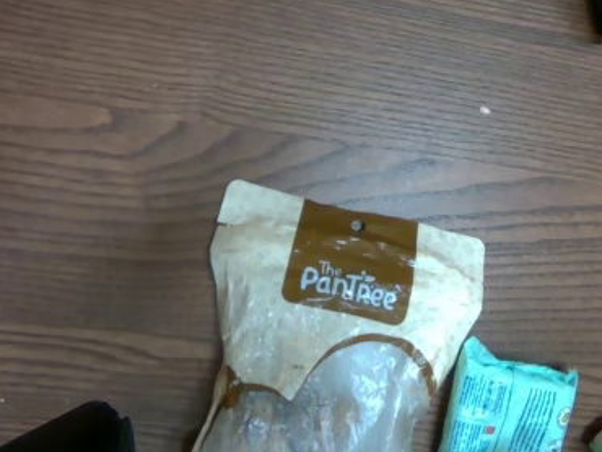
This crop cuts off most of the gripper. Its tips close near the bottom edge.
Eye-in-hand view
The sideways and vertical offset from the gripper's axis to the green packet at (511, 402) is 3.0 inches to the right and 5.6 inches down.
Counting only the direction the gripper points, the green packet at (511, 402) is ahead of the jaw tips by 6.4 inches.
